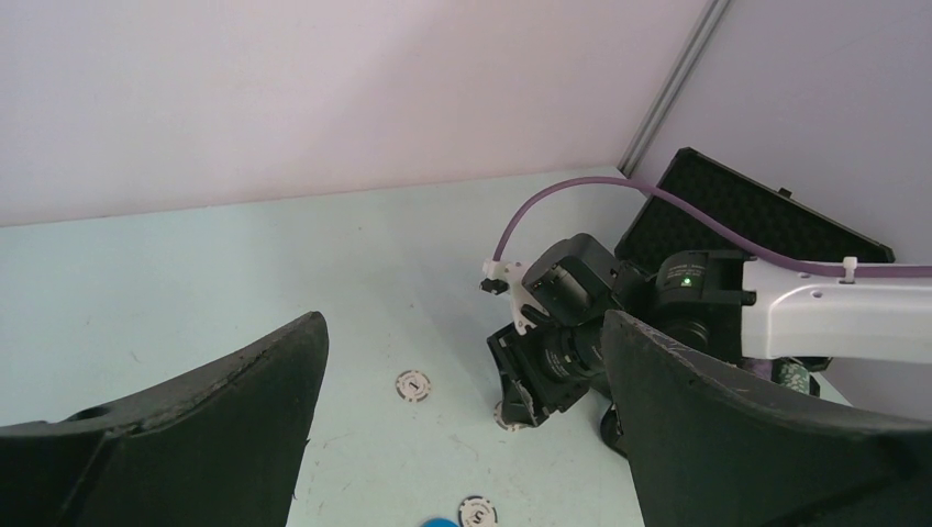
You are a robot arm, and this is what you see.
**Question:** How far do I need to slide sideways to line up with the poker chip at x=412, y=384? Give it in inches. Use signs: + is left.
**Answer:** 2.5

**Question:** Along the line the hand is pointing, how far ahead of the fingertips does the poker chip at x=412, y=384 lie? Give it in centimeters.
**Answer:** 16.6

